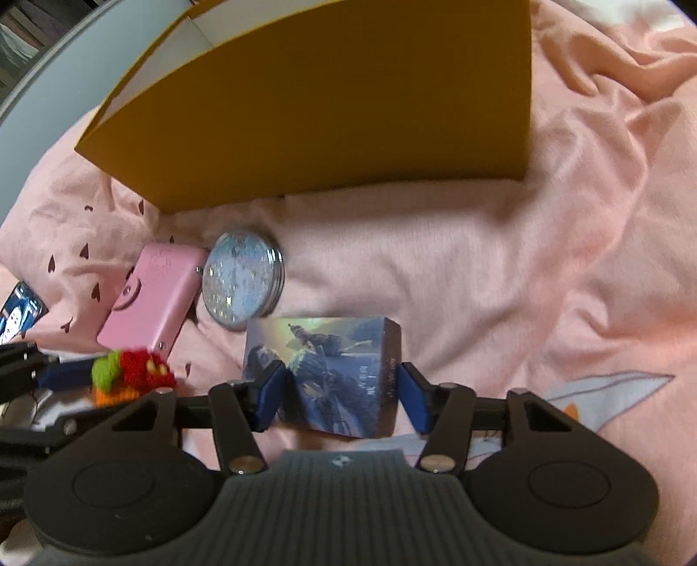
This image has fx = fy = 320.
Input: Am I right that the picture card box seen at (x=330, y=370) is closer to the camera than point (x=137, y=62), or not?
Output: yep
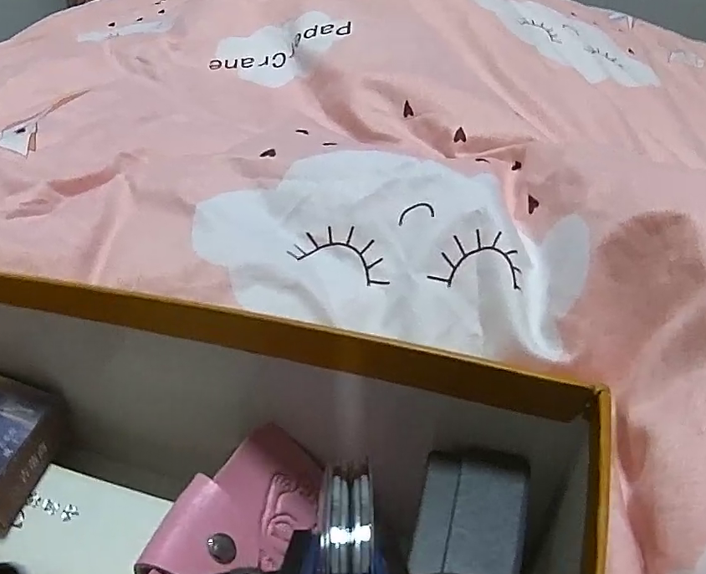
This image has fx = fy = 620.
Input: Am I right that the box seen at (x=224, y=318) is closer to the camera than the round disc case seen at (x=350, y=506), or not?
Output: nope
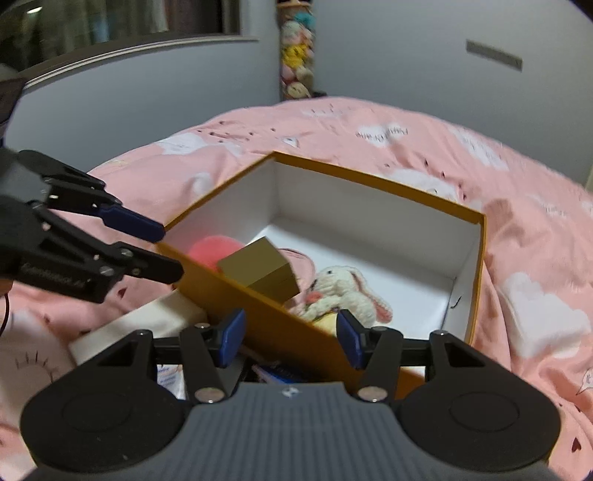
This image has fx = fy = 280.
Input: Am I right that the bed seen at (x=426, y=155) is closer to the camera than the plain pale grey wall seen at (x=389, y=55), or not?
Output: yep
